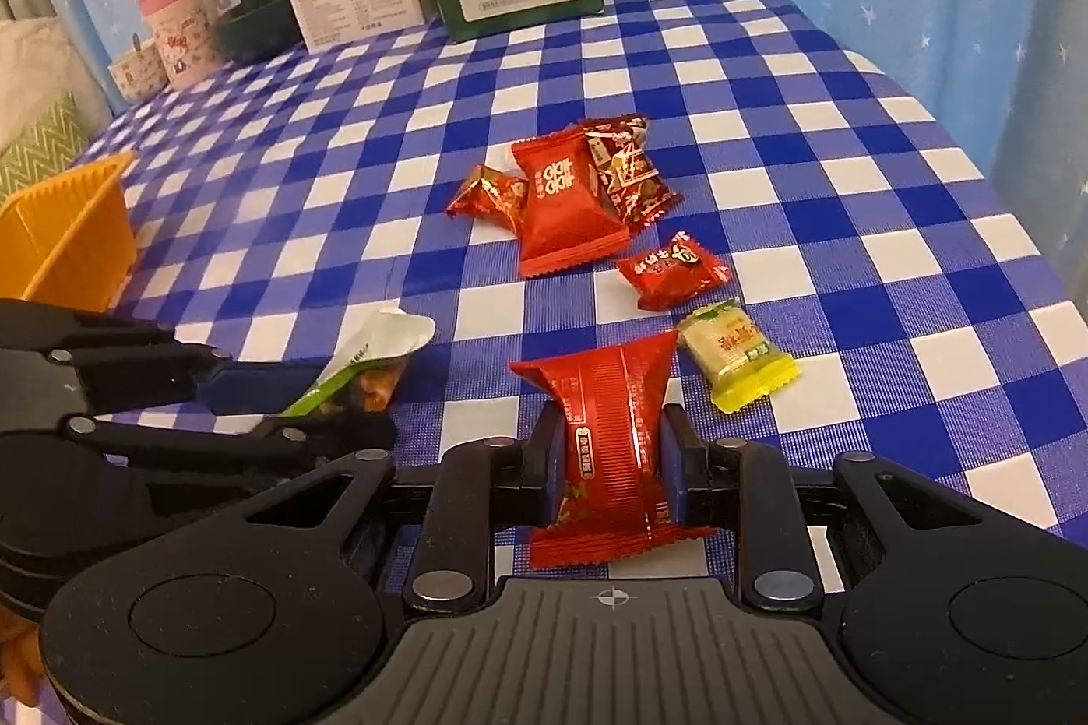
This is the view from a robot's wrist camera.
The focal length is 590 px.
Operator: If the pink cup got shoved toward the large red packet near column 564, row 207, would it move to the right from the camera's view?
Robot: Yes.
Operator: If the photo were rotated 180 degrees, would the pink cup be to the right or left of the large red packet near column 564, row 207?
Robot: Right.
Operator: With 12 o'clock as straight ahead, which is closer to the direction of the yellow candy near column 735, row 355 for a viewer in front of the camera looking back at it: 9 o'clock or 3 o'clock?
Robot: 9 o'clock.
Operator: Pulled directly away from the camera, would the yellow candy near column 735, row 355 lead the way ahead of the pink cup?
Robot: No.
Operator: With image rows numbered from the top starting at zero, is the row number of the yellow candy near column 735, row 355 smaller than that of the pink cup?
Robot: No.
